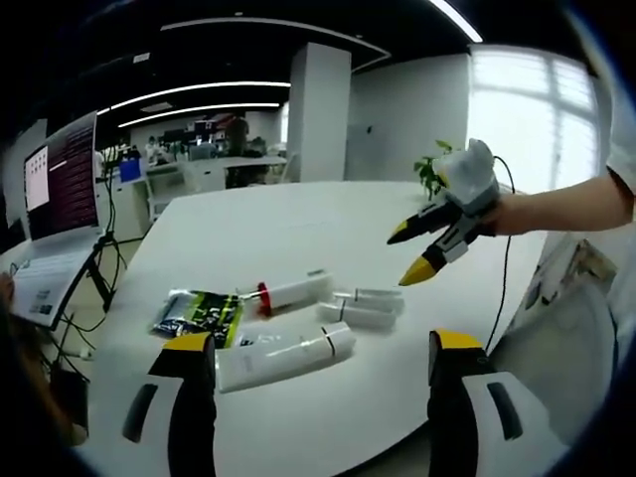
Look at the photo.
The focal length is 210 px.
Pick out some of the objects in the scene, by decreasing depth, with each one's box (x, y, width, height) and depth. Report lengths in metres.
green potted plant: [413, 140, 40, 60]; 0.970 m
white tube: [268, 270, 63, 39]; 0.352 m
white tube: [333, 288, 71, 26]; 0.328 m
white tube with red cap: [238, 269, 95, 48]; 0.314 m
white tube: [317, 299, 80, 30]; 0.308 m
black and green packet: [153, 289, 89, 60]; 0.289 m
white tube: [216, 323, 140, 70]; 0.215 m

